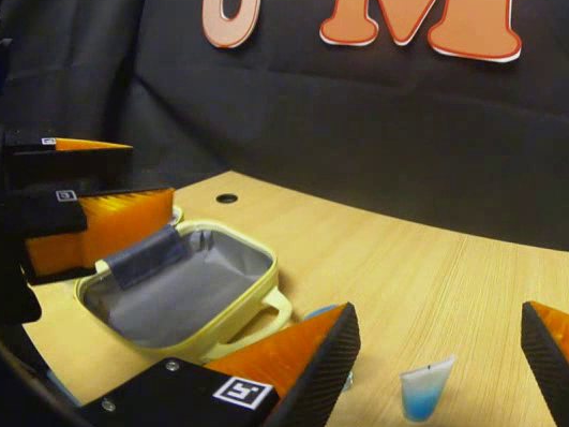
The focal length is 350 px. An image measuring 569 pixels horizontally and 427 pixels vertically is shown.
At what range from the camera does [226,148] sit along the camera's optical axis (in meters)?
0.902

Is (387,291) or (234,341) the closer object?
(234,341)

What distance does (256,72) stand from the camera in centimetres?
70.5

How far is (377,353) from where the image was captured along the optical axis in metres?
0.399

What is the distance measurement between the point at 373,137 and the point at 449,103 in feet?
0.548

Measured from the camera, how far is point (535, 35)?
32.3cm

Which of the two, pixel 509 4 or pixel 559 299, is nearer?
pixel 509 4

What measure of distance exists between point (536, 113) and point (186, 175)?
96.0 centimetres

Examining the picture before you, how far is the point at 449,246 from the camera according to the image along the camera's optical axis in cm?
57.6

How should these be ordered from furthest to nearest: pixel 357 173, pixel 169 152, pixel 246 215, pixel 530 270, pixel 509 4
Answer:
pixel 169 152 > pixel 246 215 > pixel 357 173 > pixel 530 270 > pixel 509 4

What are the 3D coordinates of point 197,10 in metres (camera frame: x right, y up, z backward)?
(-0.297, 0.559, -0.754)

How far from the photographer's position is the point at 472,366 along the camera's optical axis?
34.4 centimetres

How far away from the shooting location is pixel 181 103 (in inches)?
37.09

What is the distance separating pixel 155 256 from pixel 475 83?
1.952 ft

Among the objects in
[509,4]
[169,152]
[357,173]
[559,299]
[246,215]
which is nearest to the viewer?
[509,4]

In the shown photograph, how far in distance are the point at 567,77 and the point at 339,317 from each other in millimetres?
488

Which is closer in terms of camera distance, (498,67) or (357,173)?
(498,67)

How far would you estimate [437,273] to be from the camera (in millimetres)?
519

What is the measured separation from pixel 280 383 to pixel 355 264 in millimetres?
490

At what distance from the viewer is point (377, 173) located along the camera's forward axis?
64.4 cm

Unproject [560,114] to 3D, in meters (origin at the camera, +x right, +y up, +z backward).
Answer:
(0.397, 0.161, -0.360)

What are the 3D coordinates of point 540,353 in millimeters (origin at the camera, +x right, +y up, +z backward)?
(86, -67, -94)

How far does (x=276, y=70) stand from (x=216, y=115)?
25.7 centimetres
